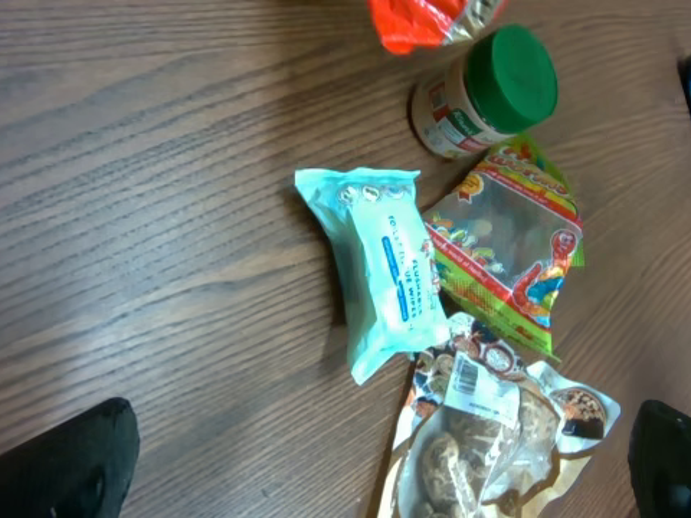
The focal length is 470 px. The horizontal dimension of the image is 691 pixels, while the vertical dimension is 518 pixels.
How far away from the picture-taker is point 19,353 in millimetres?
214

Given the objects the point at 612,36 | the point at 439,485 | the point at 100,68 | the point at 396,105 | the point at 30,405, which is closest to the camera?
the point at 30,405

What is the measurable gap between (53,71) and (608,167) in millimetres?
490

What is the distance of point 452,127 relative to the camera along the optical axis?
319mm

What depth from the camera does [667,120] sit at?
0.576 meters

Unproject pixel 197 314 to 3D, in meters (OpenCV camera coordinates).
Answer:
(-0.078, 0.029, 0.254)

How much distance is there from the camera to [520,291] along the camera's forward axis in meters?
0.306

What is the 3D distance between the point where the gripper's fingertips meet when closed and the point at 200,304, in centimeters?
18.0

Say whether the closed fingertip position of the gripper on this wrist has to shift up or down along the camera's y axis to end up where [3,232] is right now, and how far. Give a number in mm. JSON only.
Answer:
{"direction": "up", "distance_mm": 46}

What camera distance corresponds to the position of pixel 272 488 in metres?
0.260

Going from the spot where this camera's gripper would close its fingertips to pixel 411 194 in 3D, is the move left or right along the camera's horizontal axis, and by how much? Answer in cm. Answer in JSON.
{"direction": "right", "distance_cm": 3.5}

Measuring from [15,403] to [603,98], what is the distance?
57.2 cm

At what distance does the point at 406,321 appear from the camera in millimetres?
265

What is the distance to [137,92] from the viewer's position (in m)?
0.255

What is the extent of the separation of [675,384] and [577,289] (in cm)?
19.8

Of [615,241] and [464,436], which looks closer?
[464,436]

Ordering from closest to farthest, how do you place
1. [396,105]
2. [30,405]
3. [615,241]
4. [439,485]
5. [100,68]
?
[30,405] → [100,68] → [439,485] → [396,105] → [615,241]

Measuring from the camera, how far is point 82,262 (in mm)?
231

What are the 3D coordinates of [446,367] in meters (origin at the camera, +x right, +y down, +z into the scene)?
(0.069, 0.073, 0.312)

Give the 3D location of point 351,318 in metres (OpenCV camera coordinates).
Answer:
(0.004, 0.035, 0.275)

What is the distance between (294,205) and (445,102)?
126 millimetres

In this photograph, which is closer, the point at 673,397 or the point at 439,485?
the point at 439,485

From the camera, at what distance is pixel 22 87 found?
9.05 inches

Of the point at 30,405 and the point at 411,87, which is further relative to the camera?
the point at 411,87

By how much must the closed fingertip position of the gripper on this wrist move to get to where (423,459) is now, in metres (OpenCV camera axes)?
(0.044, 0.093, 0.197)

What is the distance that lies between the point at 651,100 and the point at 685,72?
13.0 cm

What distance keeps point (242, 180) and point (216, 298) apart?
70mm
